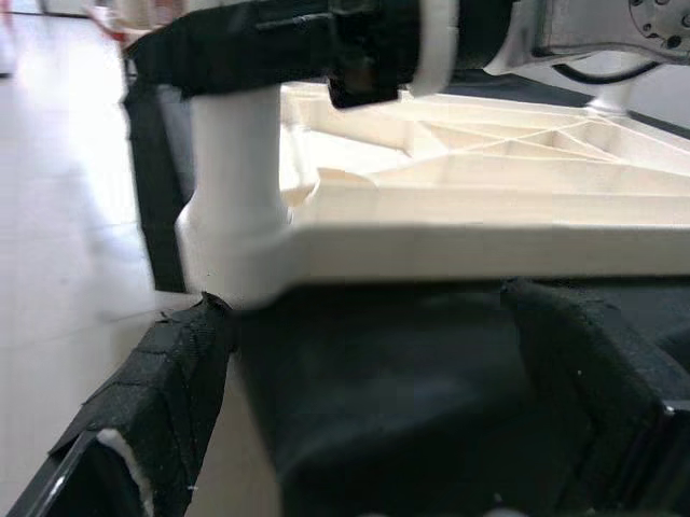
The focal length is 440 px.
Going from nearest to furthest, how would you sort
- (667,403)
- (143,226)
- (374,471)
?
1. (667,403)
2. (374,471)
3. (143,226)

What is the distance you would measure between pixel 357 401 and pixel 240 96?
0.130m

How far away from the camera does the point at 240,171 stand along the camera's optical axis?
19.0 centimetres

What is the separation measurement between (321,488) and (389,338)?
0.075 meters

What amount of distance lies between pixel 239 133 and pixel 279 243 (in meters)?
0.057

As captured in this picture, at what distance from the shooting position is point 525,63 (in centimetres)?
18.9

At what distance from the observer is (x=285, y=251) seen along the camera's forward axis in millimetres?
216

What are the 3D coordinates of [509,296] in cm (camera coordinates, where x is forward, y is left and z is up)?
(10.5, -3.8, -0.8)

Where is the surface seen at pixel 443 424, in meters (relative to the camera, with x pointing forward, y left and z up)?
(0.177, -0.038, -0.066)

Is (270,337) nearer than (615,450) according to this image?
No

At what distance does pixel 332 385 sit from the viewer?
0.186m

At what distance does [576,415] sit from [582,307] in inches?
0.74

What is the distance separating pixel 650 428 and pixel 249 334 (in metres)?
0.168

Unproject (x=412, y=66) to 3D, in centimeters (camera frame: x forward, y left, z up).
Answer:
(16.9, -2.4, 7.6)

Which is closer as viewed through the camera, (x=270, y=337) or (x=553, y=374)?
(x=553, y=374)

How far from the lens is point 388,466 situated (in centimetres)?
16.9

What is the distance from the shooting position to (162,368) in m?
0.070

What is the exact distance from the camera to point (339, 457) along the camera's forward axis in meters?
0.161

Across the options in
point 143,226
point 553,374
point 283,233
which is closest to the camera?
point 553,374

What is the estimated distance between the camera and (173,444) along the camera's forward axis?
0.232ft

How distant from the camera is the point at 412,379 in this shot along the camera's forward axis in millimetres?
194

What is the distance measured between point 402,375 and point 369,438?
0.036 metres

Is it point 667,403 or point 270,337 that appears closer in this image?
point 667,403
